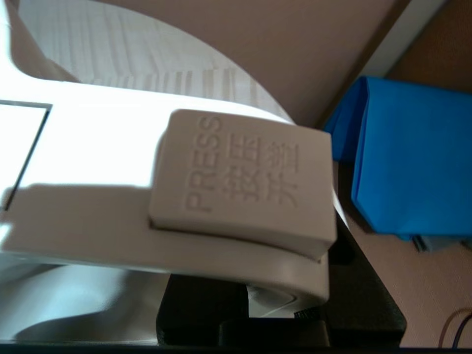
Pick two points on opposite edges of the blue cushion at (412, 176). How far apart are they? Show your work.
Actual size ≈ 24.3 cm
Endpoints: (404, 234), (426, 86)
Size in the image = √((426 − 404)² + (234 − 86)²) = 150 px
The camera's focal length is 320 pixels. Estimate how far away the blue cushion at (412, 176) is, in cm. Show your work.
Distance from the camera = focal length × actual size / size in the image = 320 × 24.3 / 150 = 51.8 cm
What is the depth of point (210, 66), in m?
0.289
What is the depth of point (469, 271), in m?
0.536
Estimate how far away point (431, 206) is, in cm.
51.3
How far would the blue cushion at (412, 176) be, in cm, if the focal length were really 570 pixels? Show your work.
Distance from the camera = focal length × actual size / size in the image = 570 × 24.3 / 150 = 92.3 cm
